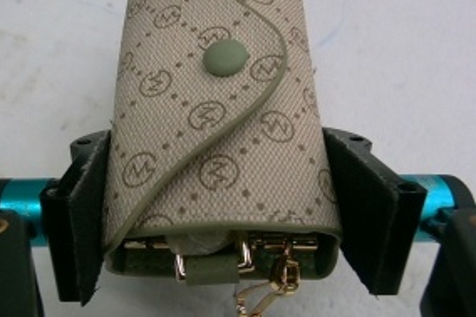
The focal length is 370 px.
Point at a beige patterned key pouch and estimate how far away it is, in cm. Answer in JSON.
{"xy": [218, 180], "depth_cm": 8.3}
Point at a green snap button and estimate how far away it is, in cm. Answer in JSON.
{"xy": [225, 56], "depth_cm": 9.2}
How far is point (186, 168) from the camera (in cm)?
8.6
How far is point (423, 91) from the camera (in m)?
0.156
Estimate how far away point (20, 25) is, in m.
0.183
